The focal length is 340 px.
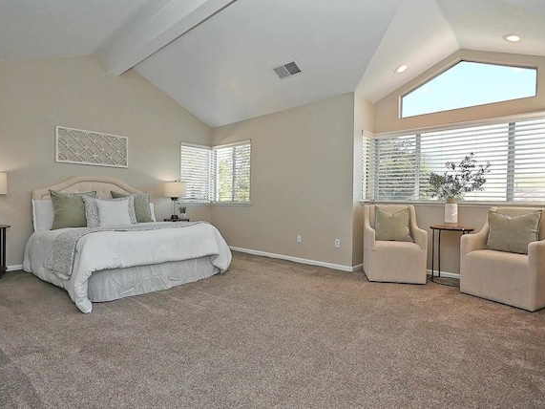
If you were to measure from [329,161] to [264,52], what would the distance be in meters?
1.74

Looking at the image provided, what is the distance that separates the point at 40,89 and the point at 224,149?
3.10 meters

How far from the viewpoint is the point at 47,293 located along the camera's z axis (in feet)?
11.4

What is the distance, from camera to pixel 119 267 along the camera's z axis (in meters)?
3.30

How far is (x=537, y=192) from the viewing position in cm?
395

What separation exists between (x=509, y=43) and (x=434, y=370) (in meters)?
3.77

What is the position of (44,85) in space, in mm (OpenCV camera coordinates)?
(-3202, -1667, 4745)

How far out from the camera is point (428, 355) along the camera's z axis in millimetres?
2221

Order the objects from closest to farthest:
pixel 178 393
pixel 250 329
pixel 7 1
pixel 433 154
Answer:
1. pixel 178 393
2. pixel 250 329
3. pixel 7 1
4. pixel 433 154

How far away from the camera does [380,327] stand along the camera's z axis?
2.70 m

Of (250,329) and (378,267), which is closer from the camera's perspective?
(250,329)

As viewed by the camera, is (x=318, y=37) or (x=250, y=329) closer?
(x=250, y=329)

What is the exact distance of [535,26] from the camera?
3.40 m

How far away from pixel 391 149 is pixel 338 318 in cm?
307

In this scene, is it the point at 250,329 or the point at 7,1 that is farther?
the point at 7,1

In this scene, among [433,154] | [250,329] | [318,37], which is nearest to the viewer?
[250,329]

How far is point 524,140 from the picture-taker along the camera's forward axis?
4.05m

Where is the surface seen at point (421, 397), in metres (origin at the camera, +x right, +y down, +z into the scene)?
(0.75, 0.98, 1.76)

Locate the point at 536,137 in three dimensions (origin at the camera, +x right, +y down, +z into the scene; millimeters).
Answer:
(3007, -766, 3969)

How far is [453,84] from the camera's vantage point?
460 cm

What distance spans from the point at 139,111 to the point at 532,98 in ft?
18.2

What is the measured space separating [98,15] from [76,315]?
10.8ft

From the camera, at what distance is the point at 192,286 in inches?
152
